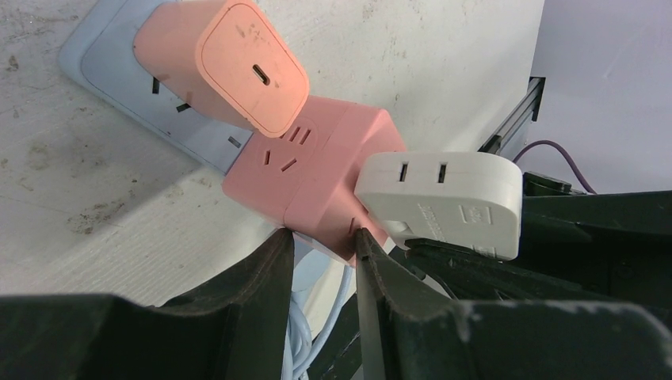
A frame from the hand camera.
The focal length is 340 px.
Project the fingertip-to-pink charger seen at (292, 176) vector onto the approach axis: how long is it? 1.2 cm
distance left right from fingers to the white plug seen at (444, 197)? 4.1 cm to the right
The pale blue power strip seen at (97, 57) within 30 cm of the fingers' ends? Yep
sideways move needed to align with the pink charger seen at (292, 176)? 1.2 cm to the left
